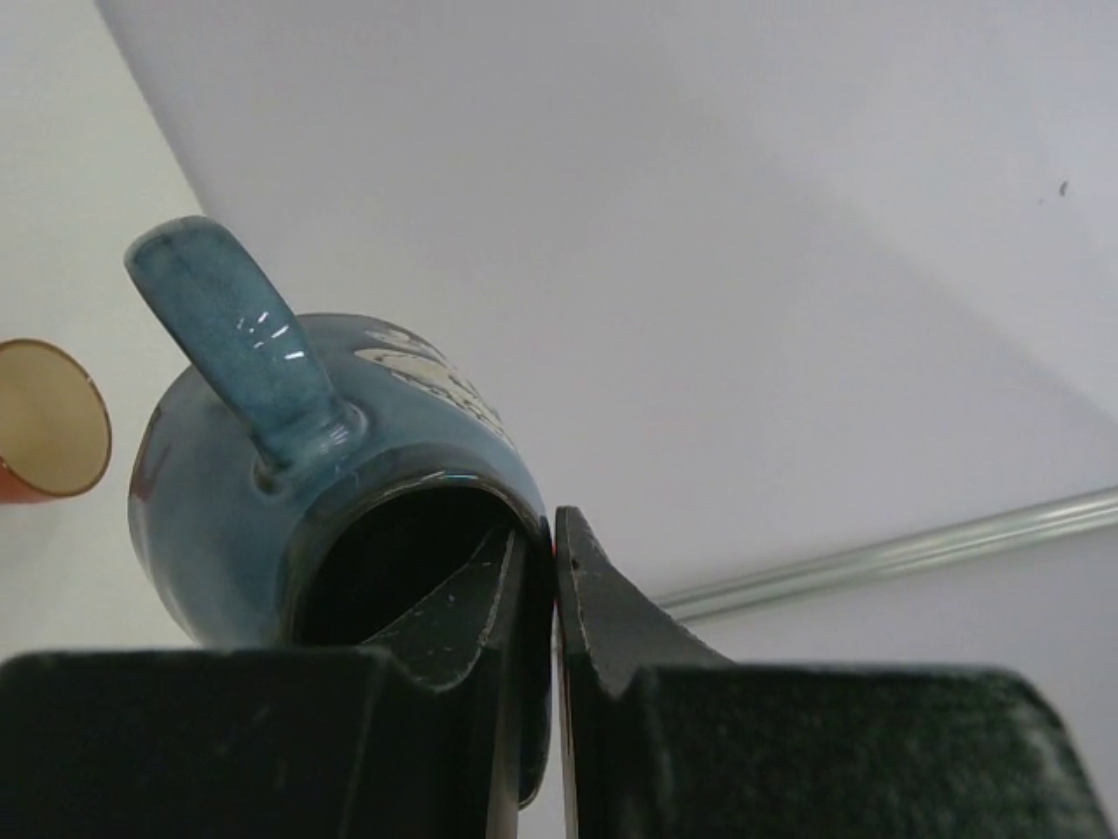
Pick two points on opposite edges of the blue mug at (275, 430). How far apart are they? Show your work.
True size ≈ 7.6 cm
Endpoints: (145, 432), (501, 429)
Size in pixels = √((501 - 145)² + (432 - 429)²) = 356 px
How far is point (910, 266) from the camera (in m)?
0.593
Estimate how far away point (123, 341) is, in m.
0.408
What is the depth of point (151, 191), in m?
0.478
